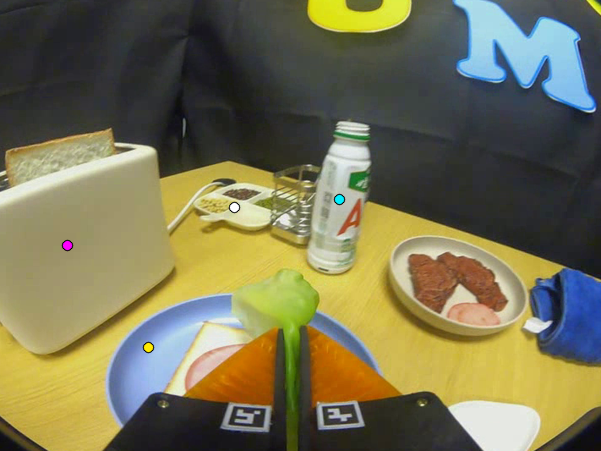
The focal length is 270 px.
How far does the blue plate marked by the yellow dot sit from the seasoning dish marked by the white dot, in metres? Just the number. 0.318
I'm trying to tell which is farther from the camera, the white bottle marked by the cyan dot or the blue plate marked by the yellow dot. white bottle
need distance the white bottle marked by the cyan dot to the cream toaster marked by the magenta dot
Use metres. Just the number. 0.272
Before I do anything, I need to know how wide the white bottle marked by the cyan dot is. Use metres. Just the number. 0.060
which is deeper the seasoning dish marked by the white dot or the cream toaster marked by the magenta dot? seasoning dish
